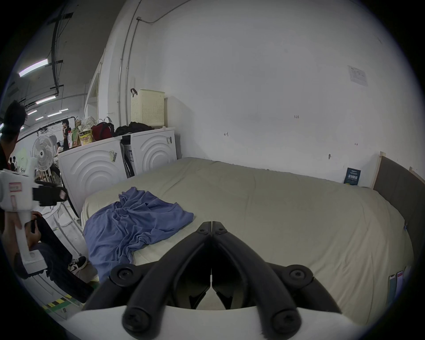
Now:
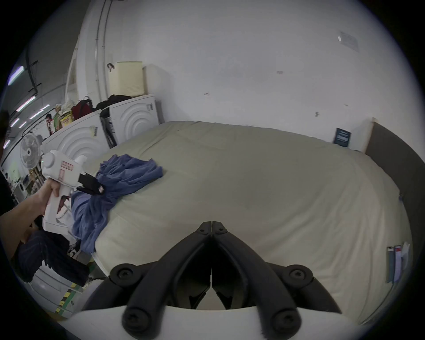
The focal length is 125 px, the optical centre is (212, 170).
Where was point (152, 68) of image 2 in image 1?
[173, 100]
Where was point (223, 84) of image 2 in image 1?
[243, 126]
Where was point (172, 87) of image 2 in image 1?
[192, 123]
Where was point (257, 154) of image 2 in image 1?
[277, 203]
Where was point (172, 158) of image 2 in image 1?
[197, 204]
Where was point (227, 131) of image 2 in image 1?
[247, 176]
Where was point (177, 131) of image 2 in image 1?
[197, 171]
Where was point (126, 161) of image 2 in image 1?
[149, 200]
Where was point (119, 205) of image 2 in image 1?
[145, 249]
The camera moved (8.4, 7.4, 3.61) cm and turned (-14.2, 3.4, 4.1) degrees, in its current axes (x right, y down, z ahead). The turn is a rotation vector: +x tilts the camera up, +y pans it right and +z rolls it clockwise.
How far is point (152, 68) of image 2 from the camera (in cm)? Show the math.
Match in image 1: (173, 100)
Lens distortion: too large to triangulate
Depth by eye ≈ 107.0 cm
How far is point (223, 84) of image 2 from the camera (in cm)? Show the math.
Match in image 1: (243, 126)
Lens distortion: too large to triangulate
Depth by eye ≈ 92.6 cm
